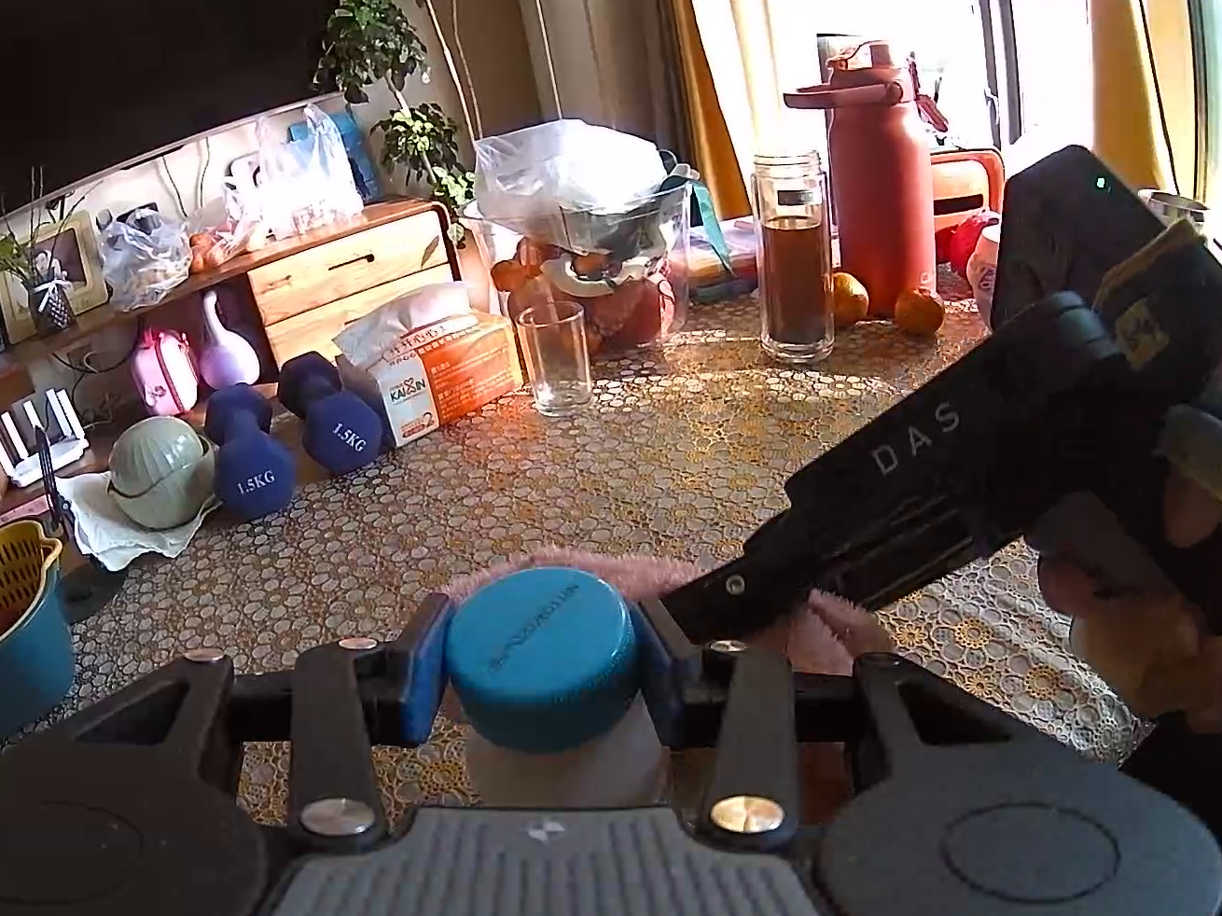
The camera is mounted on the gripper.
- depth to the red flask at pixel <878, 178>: 543 millimetres
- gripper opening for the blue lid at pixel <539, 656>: 31 millimetres
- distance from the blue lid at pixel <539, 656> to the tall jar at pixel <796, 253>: 481 millimetres
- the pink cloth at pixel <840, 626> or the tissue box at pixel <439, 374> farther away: the tissue box
